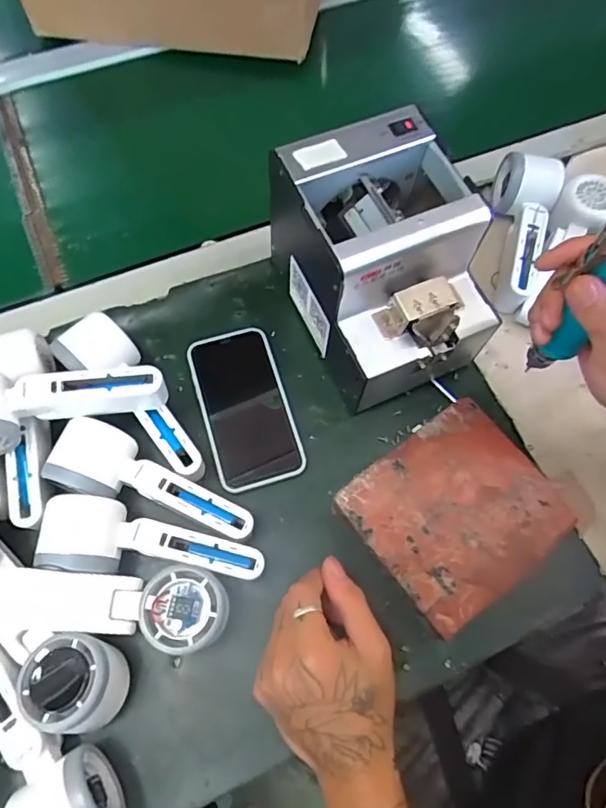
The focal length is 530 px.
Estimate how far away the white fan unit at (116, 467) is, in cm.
41.7
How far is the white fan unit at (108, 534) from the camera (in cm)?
39.8
